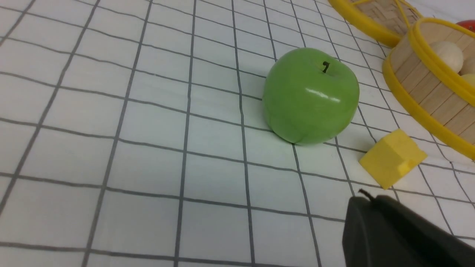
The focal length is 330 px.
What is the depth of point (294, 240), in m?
0.22
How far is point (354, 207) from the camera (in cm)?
10.7
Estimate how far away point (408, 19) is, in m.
0.55
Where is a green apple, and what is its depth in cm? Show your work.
Pixel: (311, 95)
Edges: (266, 77), (351, 120)
Size in pixels = sqrt((351 - 266)**2 + (120 - 77)**2) = 95 px
True size ~ 7.3 cm
Depth = focal length * true size / size in pixels = 330 * 7.3 / 95 = 25.4 cm
